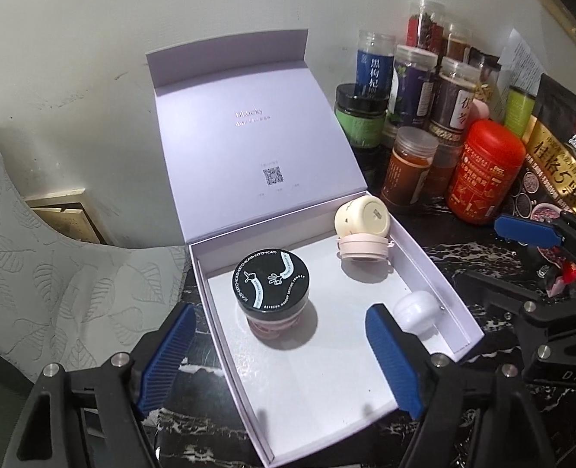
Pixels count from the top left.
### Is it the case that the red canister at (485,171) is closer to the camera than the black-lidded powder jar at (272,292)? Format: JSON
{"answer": false}

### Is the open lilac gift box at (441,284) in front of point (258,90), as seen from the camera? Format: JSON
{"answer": true}

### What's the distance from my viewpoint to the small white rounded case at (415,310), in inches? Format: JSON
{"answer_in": 8.7}

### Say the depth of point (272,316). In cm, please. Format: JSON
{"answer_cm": 21.3}

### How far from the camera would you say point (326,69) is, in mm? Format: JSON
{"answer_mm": 387}

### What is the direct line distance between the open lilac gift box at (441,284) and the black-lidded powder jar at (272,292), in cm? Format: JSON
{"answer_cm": 17.4}

